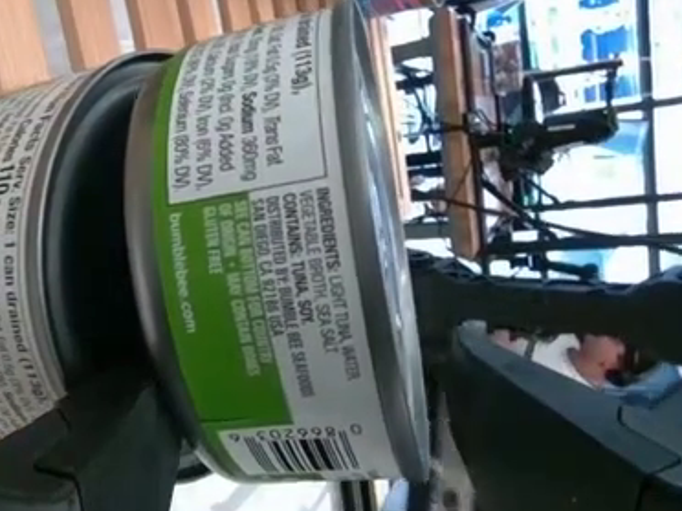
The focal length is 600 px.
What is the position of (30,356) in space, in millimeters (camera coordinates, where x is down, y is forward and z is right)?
(16, 86, -48)

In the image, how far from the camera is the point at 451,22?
1.82 metres

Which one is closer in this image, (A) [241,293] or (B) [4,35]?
(A) [241,293]

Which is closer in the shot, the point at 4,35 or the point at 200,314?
the point at 200,314

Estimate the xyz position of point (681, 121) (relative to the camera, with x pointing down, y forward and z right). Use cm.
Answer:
(-78.4, 376.6, 196.7)

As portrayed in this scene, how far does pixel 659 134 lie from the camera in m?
3.79

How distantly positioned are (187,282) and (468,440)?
0.167 feet

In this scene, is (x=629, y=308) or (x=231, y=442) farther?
(x=629, y=308)

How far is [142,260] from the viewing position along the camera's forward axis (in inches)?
3.21

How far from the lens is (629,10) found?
372.2 cm

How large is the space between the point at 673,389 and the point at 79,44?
13.83 inches

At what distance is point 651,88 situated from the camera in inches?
149.07

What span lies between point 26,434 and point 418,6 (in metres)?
0.34

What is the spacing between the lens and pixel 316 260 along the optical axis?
0.08 m

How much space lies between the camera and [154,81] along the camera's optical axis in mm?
92

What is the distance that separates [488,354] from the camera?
9.5 cm
